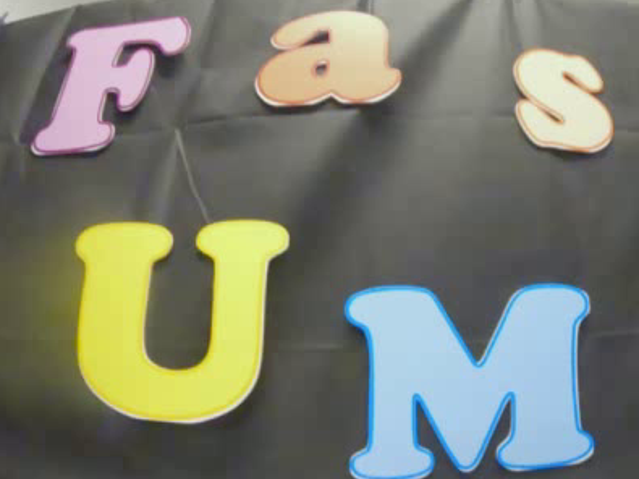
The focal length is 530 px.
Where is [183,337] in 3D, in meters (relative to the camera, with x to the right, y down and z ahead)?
(-0.207, 0.159, 0.741)

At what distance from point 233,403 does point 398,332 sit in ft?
0.862

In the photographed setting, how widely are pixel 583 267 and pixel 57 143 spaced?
3.218 feet

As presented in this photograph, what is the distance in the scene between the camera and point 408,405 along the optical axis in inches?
26.96

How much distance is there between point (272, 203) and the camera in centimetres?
81.3

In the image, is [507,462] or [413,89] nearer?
[507,462]

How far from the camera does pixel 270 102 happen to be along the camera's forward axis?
0.886m

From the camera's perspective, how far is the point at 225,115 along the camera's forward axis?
2.928ft

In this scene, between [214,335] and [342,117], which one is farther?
[342,117]

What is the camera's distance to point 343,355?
2.366ft

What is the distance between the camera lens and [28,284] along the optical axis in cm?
78.0

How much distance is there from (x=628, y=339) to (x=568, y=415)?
0.571 feet

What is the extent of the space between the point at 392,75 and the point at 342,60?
3.98 inches

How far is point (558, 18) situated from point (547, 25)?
0.147 feet

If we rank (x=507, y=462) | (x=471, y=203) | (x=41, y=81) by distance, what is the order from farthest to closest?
(x=41, y=81)
(x=471, y=203)
(x=507, y=462)

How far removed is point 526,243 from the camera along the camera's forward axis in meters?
0.761

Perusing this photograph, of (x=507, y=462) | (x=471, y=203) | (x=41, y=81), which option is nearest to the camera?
(x=507, y=462)

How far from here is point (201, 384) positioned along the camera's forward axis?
696 mm

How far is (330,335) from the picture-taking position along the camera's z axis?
2.405ft

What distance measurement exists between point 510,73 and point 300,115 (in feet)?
1.315

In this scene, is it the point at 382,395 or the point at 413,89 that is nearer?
the point at 382,395

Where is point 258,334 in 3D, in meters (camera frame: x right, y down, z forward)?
(-0.091, 0.150, 0.722)

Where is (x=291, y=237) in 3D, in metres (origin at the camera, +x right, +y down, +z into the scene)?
(-0.043, -0.005, 0.792)
